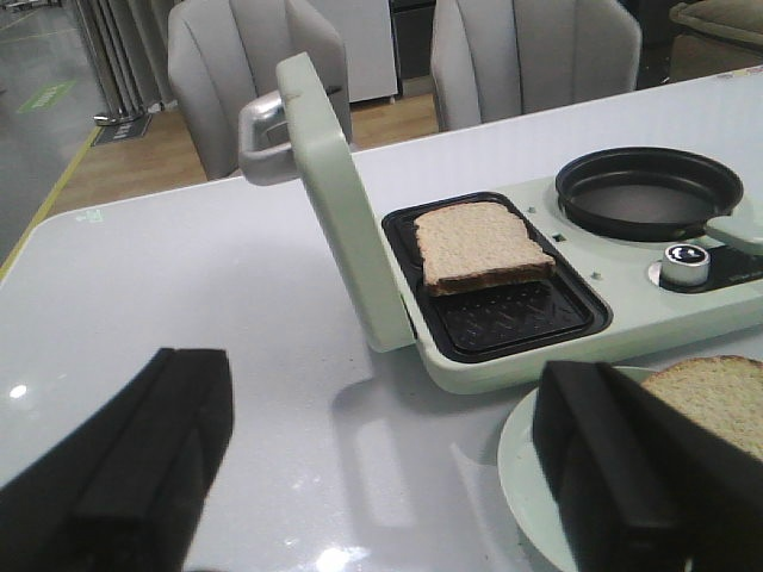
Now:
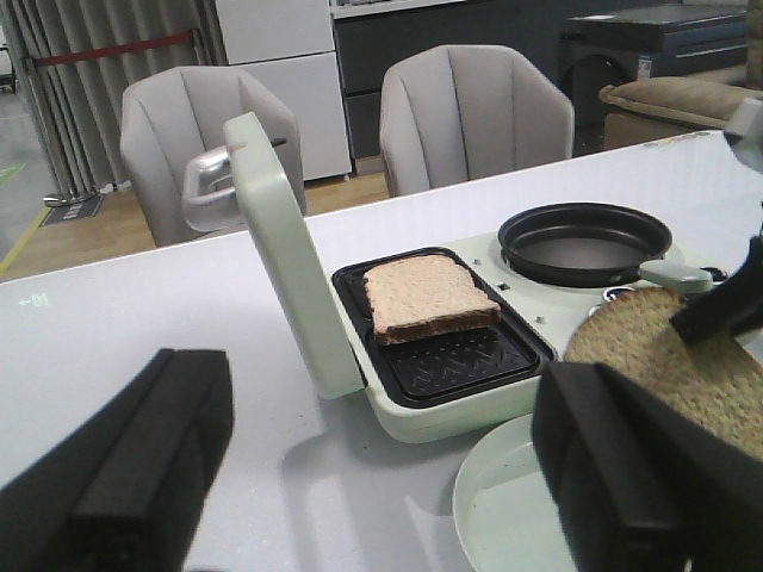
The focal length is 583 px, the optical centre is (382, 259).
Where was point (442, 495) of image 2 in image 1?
[489, 444]
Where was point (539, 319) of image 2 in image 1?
[595, 275]
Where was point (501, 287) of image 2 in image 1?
[556, 239]
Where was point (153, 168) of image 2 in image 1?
[200, 92]
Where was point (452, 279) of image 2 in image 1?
[505, 229]
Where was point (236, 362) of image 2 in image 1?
[287, 304]
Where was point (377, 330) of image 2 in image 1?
[428, 282]
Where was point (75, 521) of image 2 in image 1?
on the gripper
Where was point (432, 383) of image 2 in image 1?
[482, 337]
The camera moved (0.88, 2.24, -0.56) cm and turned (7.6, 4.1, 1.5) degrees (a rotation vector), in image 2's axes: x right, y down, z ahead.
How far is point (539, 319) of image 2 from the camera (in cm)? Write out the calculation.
Match in image 1: (595, 275)
Lens distortion: small
Without the rotation = (595, 275) rotated by (-7.6, -4.1, -1.5) degrees = (552, 347)
Disparity in y = 347 - 319 = 28 px
Pixels from centre = 347 - 259 = 88 px
Depth = (focal length * move down - pixels from centre * move ahead) / disparity = (583 * 2.24 - 88 * (-0.56)) / 28 = (1305.92 - (-49.28)) / 28 = 1355.2 / 28 = 48.4 cm
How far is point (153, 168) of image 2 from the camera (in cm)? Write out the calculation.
Match in image 1: (200, 92)
Lens distortion: small
Without the rotation = (200, 92) rotated by (-7.6, -4.1, -1.5) degrees = (156, 175)
Disparity in y = 175 - 168 = 7 px, too small to triangulate
Estimated depth ≈ 155.9 cm
